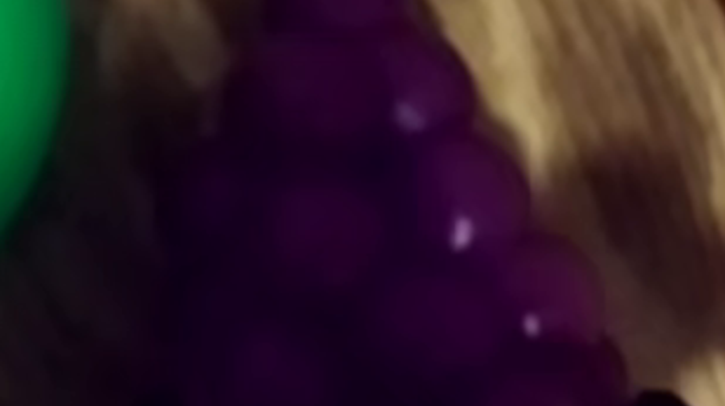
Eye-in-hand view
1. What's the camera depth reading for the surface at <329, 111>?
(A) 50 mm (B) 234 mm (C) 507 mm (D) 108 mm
(D)
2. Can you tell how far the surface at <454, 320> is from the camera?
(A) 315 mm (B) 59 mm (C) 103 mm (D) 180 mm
(C)
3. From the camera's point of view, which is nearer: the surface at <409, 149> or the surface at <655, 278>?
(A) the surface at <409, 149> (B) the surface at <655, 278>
(A)
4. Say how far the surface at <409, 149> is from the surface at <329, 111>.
10 mm
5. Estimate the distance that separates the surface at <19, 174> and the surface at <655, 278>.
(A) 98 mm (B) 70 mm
(A)
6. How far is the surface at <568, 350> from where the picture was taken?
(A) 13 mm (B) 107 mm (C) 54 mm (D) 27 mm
(B)
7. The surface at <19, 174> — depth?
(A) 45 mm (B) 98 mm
(B)
